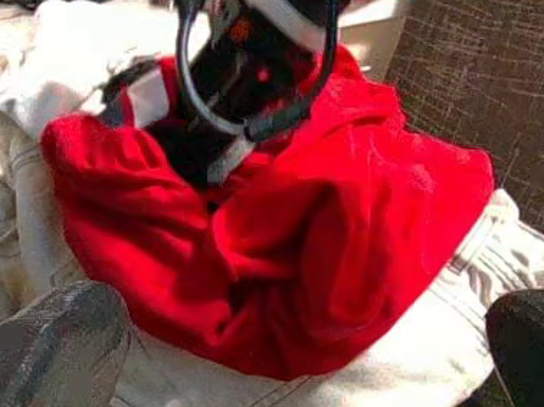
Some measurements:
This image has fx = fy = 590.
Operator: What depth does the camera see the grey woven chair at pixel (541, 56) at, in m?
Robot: Approx. 0.554 metres
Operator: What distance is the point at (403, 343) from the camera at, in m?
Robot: Approx. 0.321 metres
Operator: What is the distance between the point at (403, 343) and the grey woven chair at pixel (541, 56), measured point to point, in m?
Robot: Approx. 0.361 metres
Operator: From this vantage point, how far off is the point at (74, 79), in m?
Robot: Approx. 0.383 metres
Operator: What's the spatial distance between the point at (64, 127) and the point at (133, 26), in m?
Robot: Approx. 0.179 metres
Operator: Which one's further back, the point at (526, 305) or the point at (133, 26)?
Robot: The point at (133, 26)
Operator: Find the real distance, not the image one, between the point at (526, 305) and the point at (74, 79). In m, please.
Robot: Approx. 0.352 metres
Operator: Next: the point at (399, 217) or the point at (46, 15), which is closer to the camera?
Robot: The point at (399, 217)
